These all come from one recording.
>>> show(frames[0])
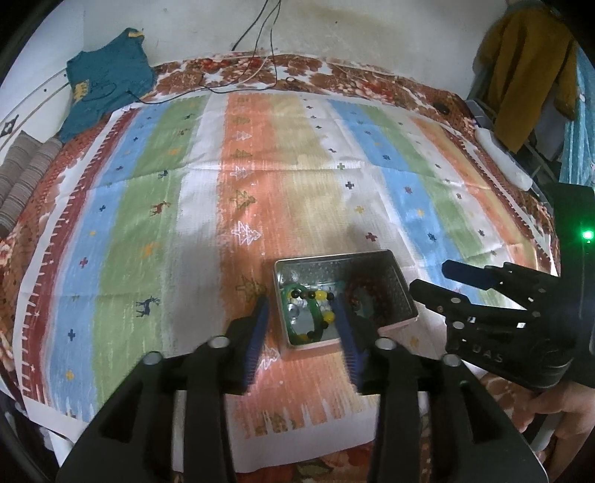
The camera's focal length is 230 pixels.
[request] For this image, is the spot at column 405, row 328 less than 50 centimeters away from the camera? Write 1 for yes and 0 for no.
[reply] 1
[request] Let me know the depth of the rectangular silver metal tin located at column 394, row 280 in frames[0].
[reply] 24.7 centimeters
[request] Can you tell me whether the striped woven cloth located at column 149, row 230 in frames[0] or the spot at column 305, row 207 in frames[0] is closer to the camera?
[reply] the striped woven cloth located at column 149, row 230 in frames[0]
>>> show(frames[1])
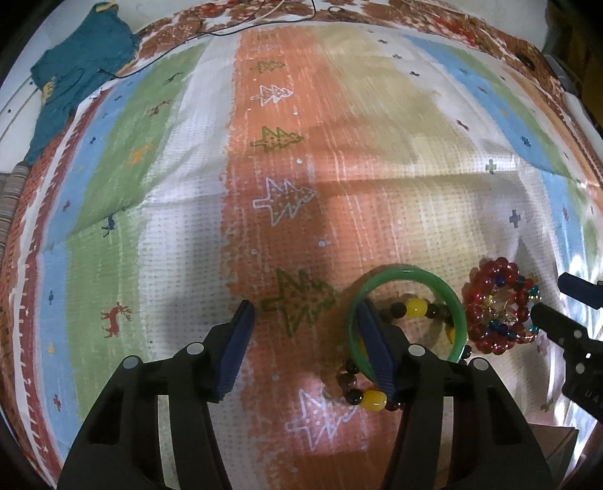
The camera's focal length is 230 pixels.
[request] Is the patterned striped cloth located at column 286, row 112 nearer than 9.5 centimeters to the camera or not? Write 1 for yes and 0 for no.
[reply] 0
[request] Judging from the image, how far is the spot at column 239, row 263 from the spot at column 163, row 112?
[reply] 21.6 centimeters
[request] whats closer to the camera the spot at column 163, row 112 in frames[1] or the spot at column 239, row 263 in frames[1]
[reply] the spot at column 239, row 263 in frames[1]
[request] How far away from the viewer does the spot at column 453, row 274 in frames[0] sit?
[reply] 17.9 centimeters
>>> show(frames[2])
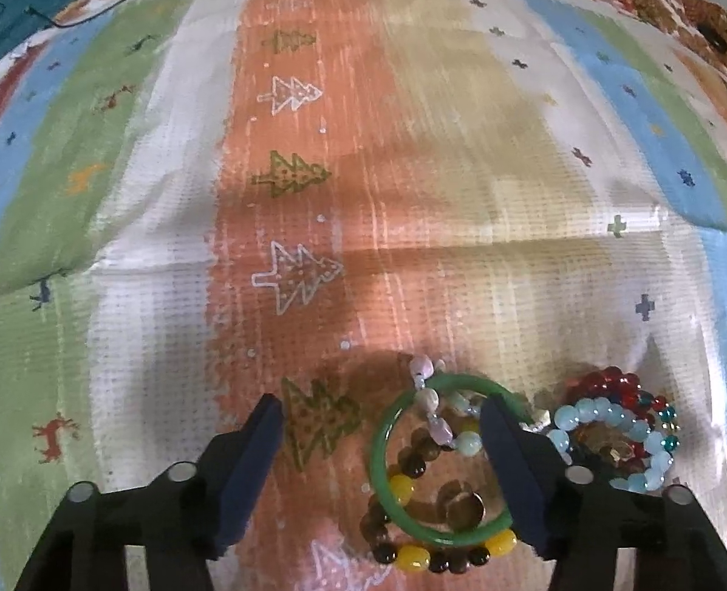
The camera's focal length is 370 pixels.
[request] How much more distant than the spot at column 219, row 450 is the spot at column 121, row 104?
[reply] 12.7 centimeters
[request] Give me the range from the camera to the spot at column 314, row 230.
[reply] 17.8 centimeters
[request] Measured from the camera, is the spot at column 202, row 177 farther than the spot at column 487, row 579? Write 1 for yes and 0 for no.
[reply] 1
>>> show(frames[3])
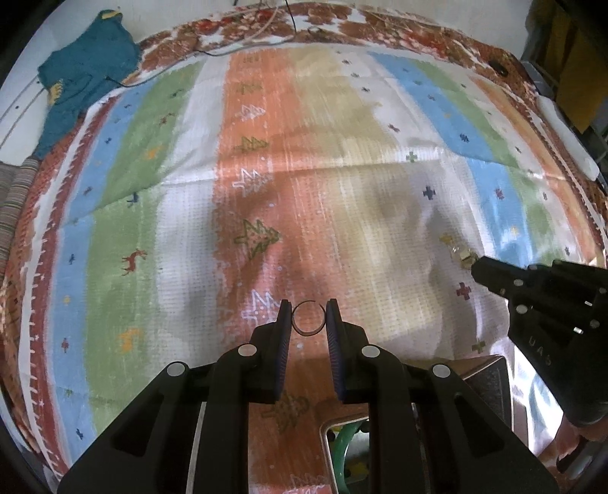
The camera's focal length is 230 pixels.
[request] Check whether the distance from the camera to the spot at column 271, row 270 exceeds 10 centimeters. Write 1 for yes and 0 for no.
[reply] 1
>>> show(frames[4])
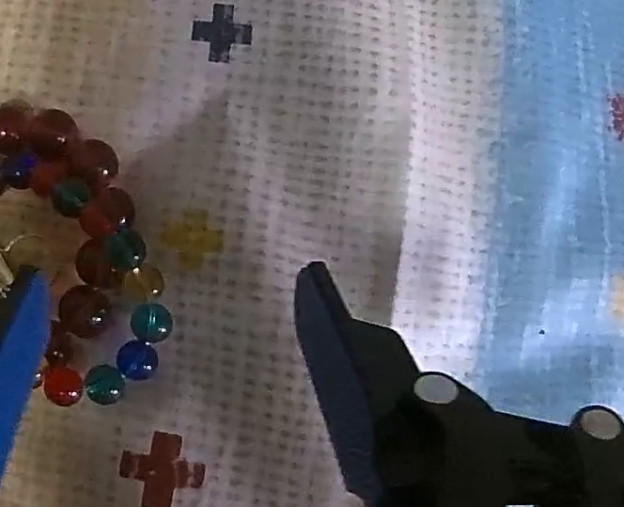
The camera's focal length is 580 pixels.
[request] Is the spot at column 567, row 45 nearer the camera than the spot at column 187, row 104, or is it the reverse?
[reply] the spot at column 187, row 104
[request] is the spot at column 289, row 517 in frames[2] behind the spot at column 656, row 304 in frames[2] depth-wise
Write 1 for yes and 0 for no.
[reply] 0
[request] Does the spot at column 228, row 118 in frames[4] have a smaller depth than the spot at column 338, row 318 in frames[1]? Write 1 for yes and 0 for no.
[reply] 0
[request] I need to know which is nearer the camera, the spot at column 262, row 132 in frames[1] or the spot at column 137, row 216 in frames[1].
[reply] the spot at column 137, row 216 in frames[1]
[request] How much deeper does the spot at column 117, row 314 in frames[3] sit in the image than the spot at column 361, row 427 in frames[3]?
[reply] 4.0 centimeters
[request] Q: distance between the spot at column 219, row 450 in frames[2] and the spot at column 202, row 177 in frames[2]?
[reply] 15.7 centimeters
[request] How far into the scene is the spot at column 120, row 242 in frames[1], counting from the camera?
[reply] 13.8 centimeters
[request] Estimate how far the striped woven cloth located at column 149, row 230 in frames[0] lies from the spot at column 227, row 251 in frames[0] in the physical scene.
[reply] 13.3 centimeters
